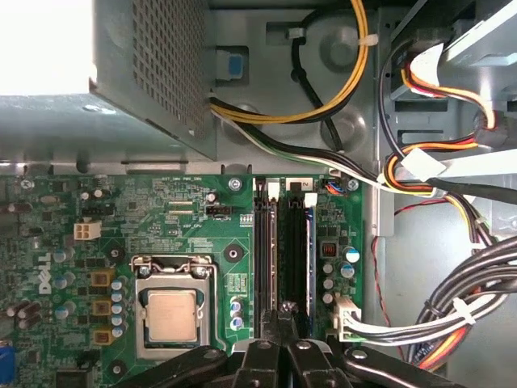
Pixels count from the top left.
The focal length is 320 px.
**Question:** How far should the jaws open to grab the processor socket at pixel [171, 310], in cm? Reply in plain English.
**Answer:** The estimated width of the processor socket at pixel [171, 310] is 3.1 centimetres.

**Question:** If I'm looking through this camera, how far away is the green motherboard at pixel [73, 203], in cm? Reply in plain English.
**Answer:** From the lens, the green motherboard at pixel [73, 203] is about 20.2 centimetres away.

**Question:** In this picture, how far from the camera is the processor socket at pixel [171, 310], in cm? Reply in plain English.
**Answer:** The distance between the lens and the processor socket at pixel [171, 310] is 19.6 centimetres.

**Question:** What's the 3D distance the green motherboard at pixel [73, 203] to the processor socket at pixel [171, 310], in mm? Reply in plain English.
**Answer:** Straight-line distance, the green motherboard at pixel [73, 203] to the processor socket at pixel [171, 310]: 92 millimetres.

